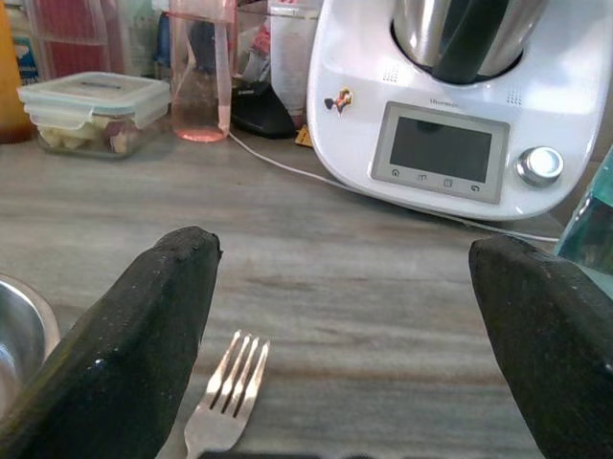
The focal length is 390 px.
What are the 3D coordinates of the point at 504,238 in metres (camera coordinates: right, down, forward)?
(0.049, 0.003, 0.096)

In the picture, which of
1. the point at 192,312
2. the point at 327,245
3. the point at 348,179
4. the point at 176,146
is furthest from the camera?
the point at 176,146

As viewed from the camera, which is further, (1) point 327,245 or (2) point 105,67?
(2) point 105,67

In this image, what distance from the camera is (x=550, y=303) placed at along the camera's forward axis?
7.0cm

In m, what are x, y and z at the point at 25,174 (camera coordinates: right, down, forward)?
(-0.256, -0.046, 0.356)

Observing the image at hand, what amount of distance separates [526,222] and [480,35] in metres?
0.19

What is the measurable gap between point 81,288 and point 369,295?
0.18 m

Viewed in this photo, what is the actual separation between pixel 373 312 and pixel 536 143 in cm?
24.8

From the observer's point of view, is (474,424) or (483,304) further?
(474,424)

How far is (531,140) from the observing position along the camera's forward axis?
365 millimetres

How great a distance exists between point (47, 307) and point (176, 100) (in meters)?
0.37

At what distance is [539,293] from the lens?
7.3cm

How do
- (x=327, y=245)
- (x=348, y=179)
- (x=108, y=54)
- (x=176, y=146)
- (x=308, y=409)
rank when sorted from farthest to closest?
(x=108, y=54)
(x=176, y=146)
(x=348, y=179)
(x=327, y=245)
(x=308, y=409)

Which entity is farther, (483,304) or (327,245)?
(327,245)

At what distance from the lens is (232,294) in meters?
0.25

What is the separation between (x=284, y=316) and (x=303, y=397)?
0.185 ft

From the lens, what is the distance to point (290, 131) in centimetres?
54.9

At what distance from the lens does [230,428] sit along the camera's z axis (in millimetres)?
168

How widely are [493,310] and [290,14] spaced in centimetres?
52.7

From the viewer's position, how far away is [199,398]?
17.9 cm

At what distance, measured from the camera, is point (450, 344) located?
9.14 inches

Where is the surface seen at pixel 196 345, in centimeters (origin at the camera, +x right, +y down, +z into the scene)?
(-2.4, 2.7, 8.5)

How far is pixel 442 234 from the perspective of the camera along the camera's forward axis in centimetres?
35.5
